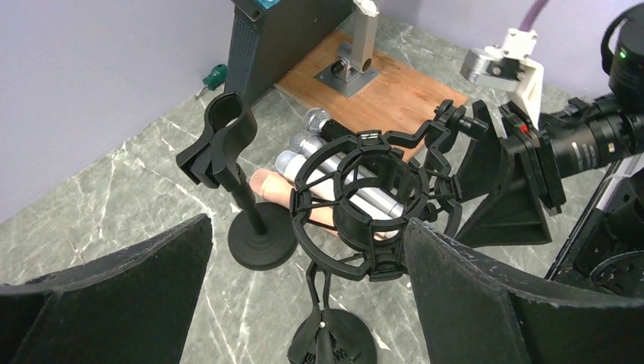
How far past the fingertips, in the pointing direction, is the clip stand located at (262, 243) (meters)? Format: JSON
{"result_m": 0.159}
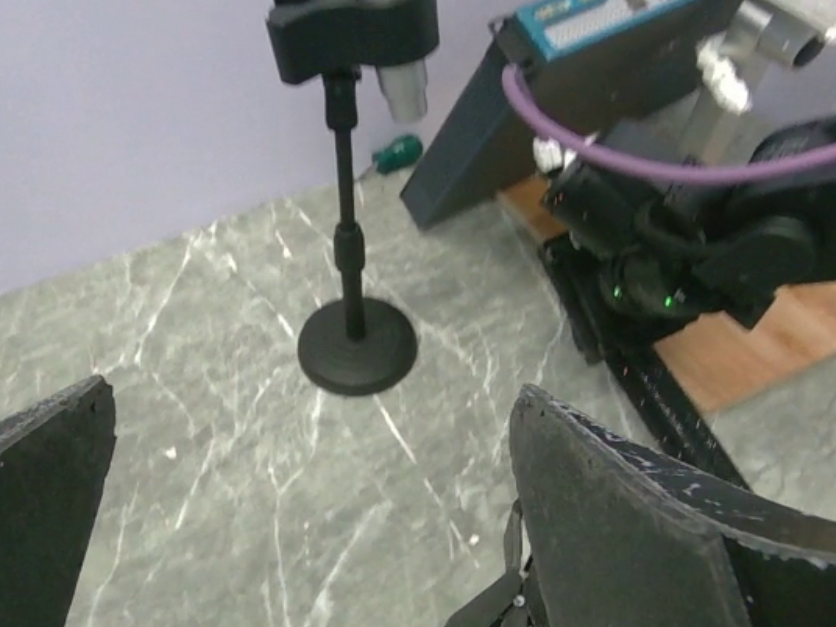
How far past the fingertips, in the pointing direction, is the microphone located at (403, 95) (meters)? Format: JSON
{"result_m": 0.289}
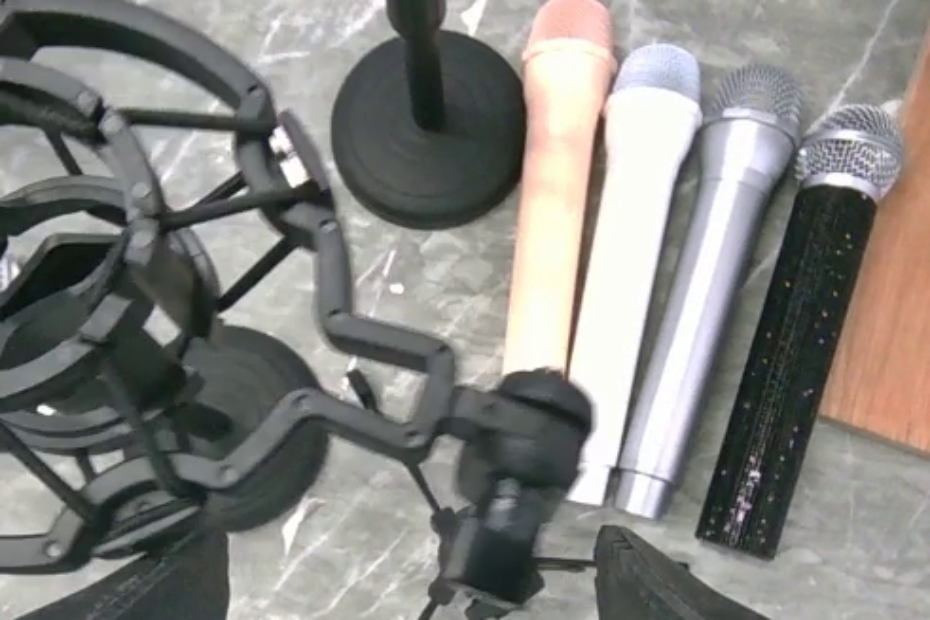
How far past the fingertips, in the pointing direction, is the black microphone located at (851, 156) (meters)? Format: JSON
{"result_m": 0.277}
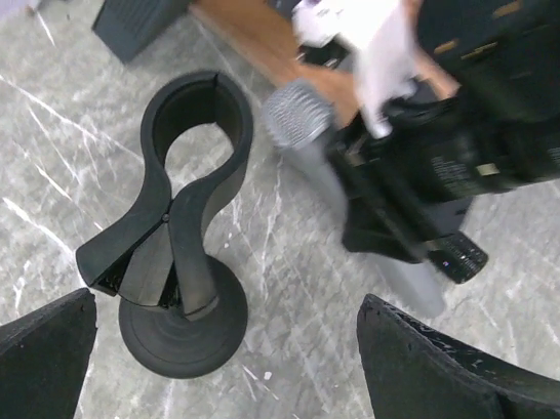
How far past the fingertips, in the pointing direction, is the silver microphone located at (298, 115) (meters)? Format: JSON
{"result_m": 0.175}
